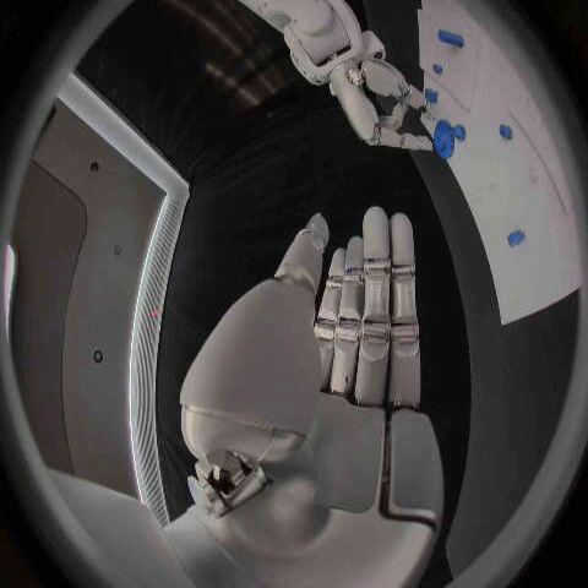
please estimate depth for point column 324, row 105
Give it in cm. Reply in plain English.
Seen from the camera, point column 324, row 105 lies at a depth of 102 cm.

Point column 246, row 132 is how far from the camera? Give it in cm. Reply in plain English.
The distance between the lens and point column 246, row 132 is 127 cm.

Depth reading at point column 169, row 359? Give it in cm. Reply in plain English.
The depth of point column 169, row 359 is 98 cm.

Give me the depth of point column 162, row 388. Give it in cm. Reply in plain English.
The camera's distance to point column 162, row 388 comes out to 95 cm.

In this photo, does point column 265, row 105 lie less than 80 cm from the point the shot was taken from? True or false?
False.

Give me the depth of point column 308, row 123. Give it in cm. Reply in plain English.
Point column 308, row 123 sits 104 cm from the camera.

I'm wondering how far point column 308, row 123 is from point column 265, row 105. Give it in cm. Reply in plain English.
The actual distance between point column 265, row 105 and point column 308, row 123 is close to 44 cm.

